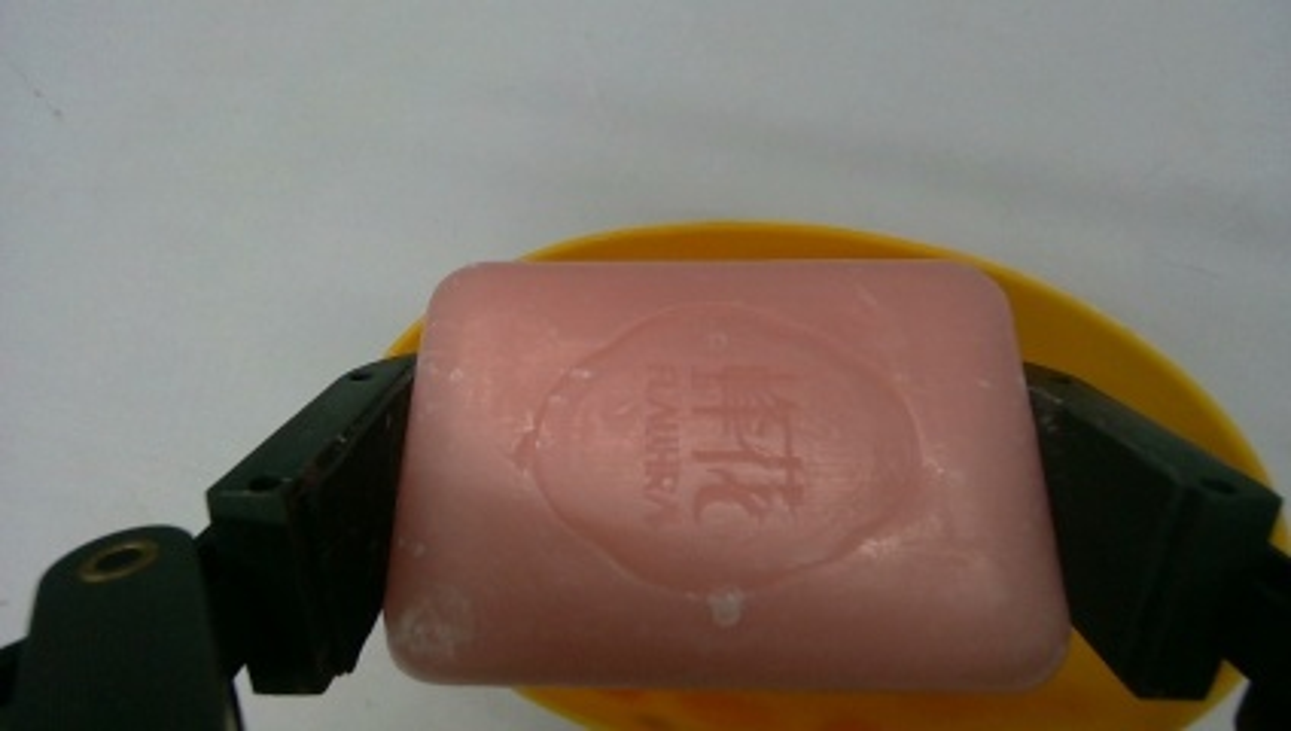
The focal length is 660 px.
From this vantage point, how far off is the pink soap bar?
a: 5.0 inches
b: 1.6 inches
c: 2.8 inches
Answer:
c
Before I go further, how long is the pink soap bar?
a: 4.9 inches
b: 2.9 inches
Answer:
b
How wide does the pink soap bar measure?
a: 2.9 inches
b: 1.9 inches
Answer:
b
